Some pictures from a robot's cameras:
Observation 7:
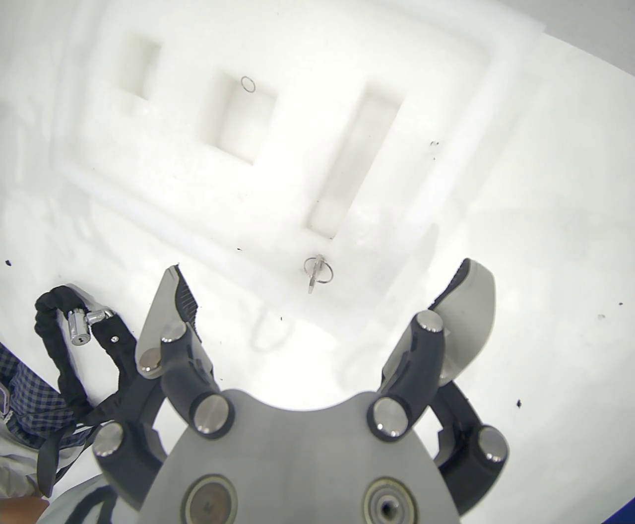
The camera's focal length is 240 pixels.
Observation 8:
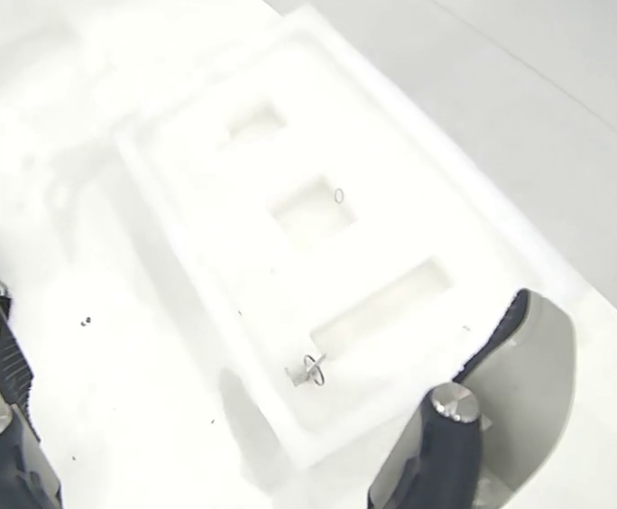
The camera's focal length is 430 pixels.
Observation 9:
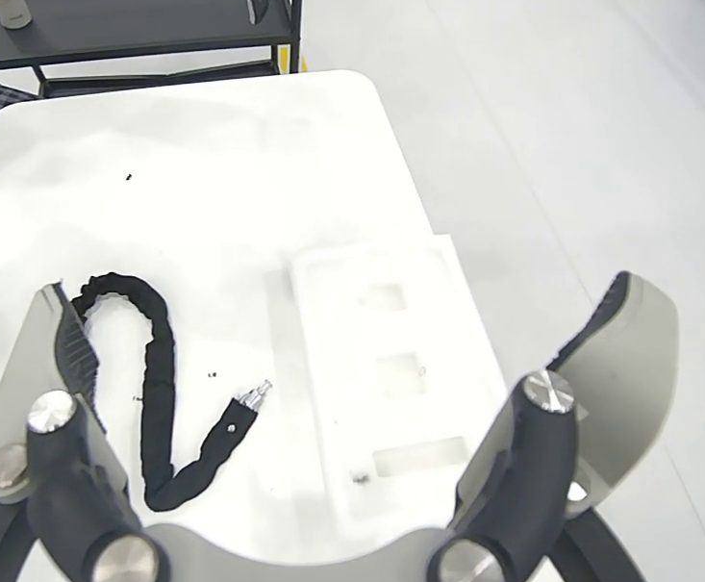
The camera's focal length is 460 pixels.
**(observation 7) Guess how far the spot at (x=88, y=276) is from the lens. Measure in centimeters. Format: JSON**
{"estimate_cm": 27.5}

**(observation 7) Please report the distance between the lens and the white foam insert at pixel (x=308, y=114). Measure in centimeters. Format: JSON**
{"estimate_cm": 15.2}

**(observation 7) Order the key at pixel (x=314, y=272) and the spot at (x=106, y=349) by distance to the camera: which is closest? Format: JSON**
{"estimate": "key at pixel (x=314, y=272)"}

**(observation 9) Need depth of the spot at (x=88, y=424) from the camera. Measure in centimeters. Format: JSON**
{"estimate_cm": 8.2}

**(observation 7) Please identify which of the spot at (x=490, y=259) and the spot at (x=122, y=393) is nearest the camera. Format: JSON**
{"estimate": "spot at (x=490, y=259)"}

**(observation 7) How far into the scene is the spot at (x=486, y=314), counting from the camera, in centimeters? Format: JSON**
{"estimate_cm": 8.0}

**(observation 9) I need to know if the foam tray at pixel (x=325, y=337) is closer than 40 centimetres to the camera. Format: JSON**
{"estimate": false}

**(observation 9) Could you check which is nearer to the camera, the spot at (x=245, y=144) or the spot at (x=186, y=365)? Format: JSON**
{"estimate": "spot at (x=186, y=365)"}

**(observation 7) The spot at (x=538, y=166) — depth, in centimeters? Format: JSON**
{"estimate_cm": 14.8}

